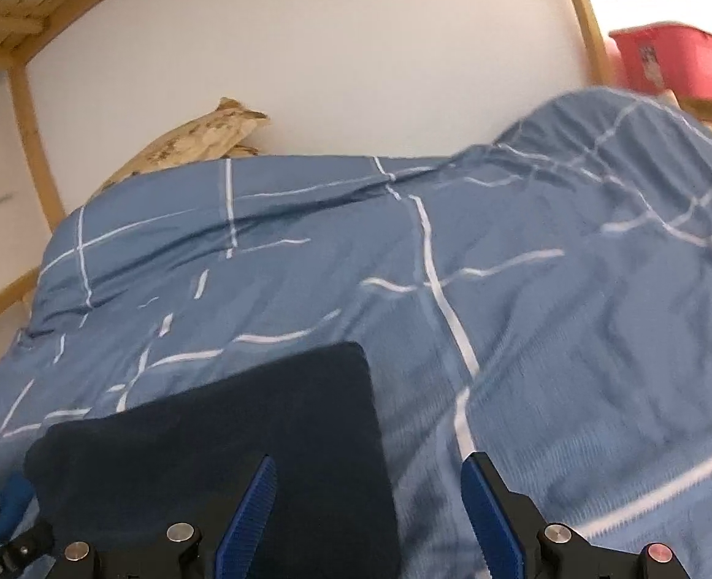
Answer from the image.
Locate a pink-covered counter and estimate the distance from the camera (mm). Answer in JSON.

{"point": null, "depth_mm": null}

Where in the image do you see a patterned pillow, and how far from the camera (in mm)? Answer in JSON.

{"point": [191, 139], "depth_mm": 729}

